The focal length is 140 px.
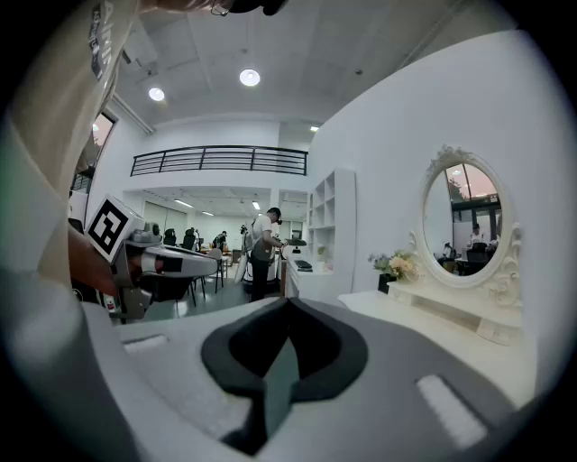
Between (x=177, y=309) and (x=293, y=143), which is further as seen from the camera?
(x=293, y=143)

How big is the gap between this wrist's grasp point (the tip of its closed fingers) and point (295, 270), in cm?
148.6

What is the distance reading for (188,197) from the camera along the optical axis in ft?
15.16

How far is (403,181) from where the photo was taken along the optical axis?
80.5 cm

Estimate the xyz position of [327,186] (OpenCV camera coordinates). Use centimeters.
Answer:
(52.7, -57.0, 171.4)

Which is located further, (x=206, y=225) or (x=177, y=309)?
(x=206, y=225)

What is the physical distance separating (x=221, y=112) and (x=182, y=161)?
2059mm

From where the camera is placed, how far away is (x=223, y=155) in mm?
3704

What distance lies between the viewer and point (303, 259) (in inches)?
88.60

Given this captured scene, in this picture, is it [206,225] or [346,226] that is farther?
[206,225]

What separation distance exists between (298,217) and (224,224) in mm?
3419

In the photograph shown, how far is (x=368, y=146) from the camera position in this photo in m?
1.20

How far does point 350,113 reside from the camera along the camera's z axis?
4.920 feet

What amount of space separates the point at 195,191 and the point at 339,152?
479.7 cm

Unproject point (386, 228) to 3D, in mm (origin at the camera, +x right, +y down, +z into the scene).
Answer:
(817, -6, 987)

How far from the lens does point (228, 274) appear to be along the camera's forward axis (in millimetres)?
3643

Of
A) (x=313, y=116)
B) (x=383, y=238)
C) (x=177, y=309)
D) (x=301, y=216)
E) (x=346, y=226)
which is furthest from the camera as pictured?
(x=301, y=216)

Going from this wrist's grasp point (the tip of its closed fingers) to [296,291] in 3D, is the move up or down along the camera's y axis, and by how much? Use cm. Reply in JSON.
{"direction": "down", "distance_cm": 63.6}

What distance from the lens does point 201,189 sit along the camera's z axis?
378.5cm

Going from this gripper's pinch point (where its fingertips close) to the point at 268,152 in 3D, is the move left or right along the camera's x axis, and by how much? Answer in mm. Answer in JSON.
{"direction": "left", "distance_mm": 604}

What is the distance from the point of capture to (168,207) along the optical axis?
507.7 cm

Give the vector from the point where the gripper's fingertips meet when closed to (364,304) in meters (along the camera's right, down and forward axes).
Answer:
(0.450, 0.380, 0.561)

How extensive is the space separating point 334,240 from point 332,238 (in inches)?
2.94

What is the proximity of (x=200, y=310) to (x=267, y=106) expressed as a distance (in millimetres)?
5521

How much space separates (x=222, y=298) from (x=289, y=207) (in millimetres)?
4065

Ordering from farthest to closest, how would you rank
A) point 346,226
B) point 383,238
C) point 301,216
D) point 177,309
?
point 301,216, point 177,309, point 346,226, point 383,238

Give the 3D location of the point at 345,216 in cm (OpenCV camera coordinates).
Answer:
(63.8, -14.8, 142.9)
